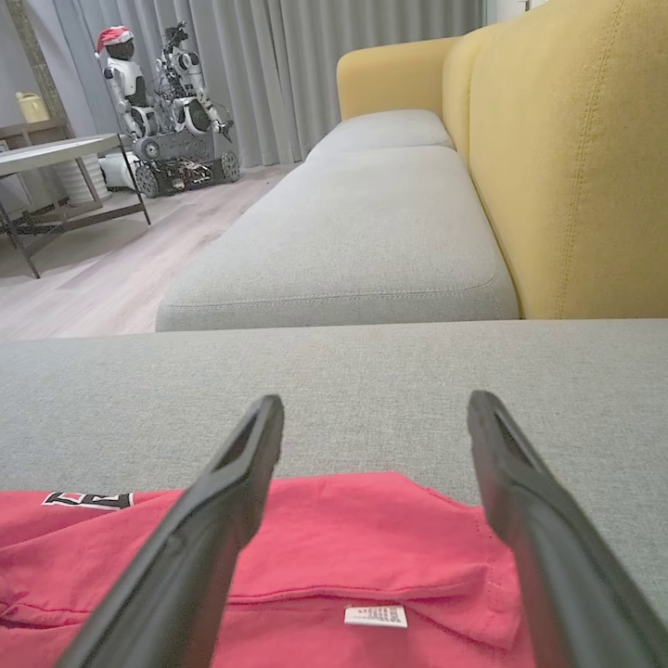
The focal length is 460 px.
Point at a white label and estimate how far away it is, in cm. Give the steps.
Pixel: (387, 615)
Endpoints: (345, 616), (404, 616)
Apparent span = 404 - 345 = 59 px
Physical span ≈ 2.7 cm
Distance = focal length · physical span / apparent span = 460 · 2.7 / 59 = 21.1 cm
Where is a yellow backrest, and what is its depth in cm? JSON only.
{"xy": [667, 109], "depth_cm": 44.2}
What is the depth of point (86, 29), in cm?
328.6
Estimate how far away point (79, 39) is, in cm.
333.2
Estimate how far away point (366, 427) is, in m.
0.332
